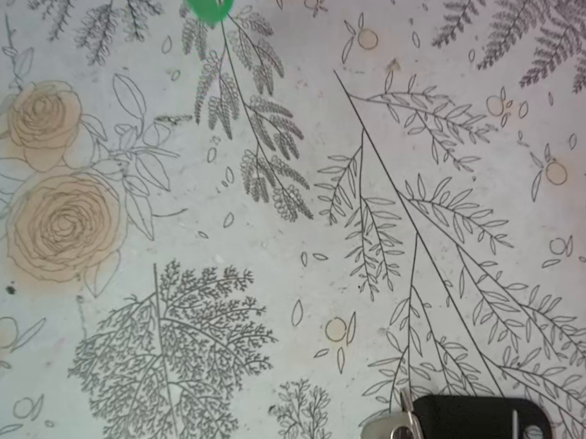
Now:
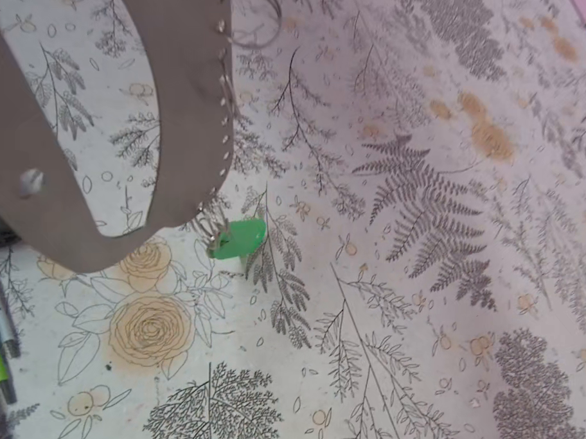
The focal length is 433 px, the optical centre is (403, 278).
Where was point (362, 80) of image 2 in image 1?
out of view
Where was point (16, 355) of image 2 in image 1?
out of view
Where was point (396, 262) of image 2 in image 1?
[451, 47]
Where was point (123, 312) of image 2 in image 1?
[23, 205]
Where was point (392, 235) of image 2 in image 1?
out of view
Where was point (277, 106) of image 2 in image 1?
out of view
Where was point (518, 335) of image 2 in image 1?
out of view
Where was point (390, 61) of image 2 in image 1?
out of view
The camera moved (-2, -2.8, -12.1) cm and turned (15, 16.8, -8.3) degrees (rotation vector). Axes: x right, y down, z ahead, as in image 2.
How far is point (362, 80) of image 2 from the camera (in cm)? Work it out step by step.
In image 1: out of view, so can't triangulate
Depth by eye ~ 37.3 cm
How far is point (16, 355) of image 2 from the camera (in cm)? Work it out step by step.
In image 1: out of view, so can't triangulate
Depth by eye ~ 20.5 cm
